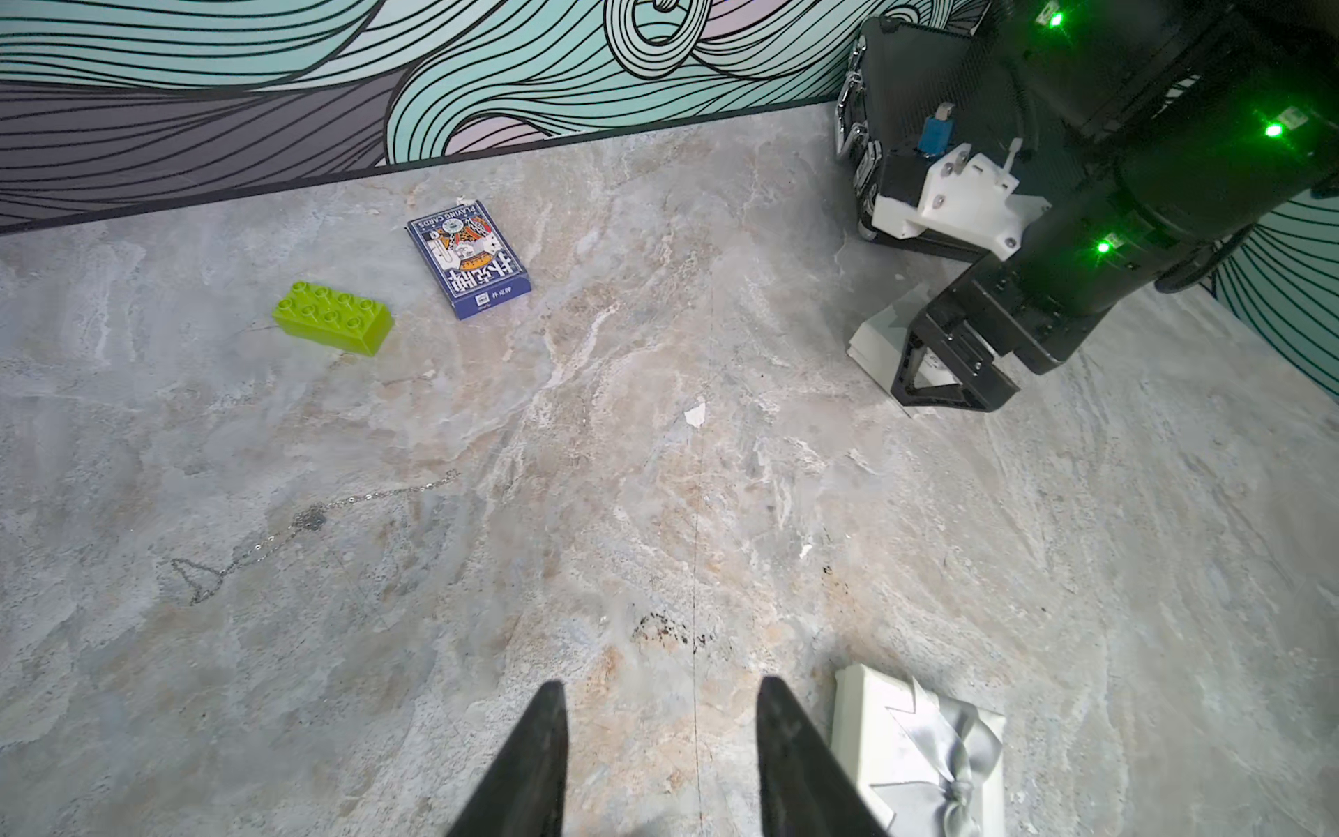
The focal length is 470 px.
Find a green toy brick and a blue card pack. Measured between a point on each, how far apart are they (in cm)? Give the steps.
Green toy brick: pixel (323, 315), depth ≈ 31.8 cm
Blue card pack: pixel (476, 266), depth ≈ 35.6 cm
Gap across the image ≈ 9.9 cm
Depth gap = 35.6 - 31.8 = 3.8 cm
Total distance = √(gap across the image² + depth gap²) = √(9.9² + 3.8²) = 10.6 cm
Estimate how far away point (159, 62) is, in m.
0.339
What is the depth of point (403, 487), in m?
0.293
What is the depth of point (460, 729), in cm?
23.9
